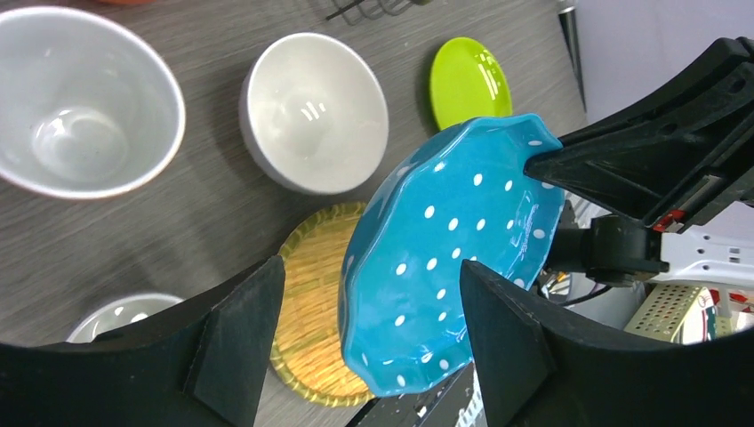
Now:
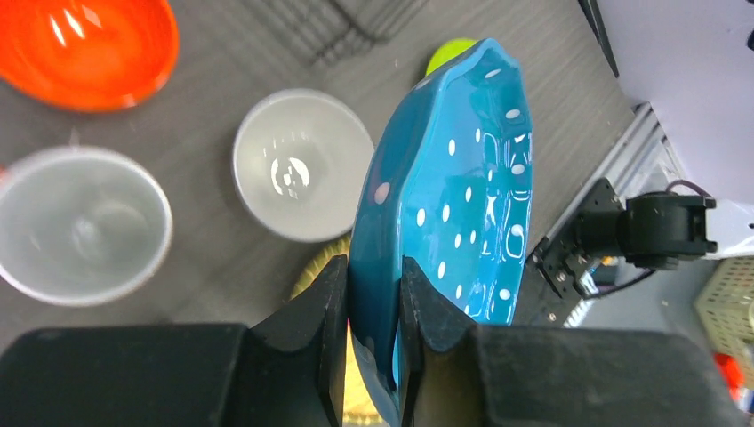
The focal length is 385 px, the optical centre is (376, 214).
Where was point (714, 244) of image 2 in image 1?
[667, 264]
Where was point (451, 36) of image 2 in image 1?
[458, 33]
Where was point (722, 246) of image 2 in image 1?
[673, 267]
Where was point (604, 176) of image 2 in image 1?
[568, 198]
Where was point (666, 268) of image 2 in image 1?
[622, 284]
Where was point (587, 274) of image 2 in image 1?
[545, 287]
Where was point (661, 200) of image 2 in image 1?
[624, 220]
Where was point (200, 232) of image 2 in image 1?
[185, 167]
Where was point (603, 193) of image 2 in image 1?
[566, 213]
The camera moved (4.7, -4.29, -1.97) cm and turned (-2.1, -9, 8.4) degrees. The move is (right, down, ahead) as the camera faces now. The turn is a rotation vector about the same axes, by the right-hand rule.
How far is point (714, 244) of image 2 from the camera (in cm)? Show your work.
Match in image 1: (667, 264)
Lens distortion: small
Corrected for the turn = (667, 264) rotated by (2.1, 9, -8.4) degrees = (779, 202)
Shift in x = 779 - 714 = 65 px
Pixels from centre = 779 - 376 = 403 px
Depth = (focal length · move right - pixels from centre · move ahead) / shift = (385 · 4.7 - 403 · (-1.97)) / 65 = (1809.5 - (-793.91)) / 65 = 2603.41 / 65 = 40.1 cm
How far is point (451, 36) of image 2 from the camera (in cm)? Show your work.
Match in image 1: (458, 33)
Lens distortion: small
Corrected for the turn = (458, 33) rotated by (2.1, 9, -8.4) degrees = (495, -8)
Shift in x = 495 - 451 = 44 px
Pixels from centre = 495 - 376 = 119 px
Depth = (focal length · move right - pixels from centre · move ahead) / shift = (385 · 4.7 - 119 · (-1.97)) / 44 = (1809.5 - (-234.43)) / 44 = 2043.93 / 44 = 46.5 cm
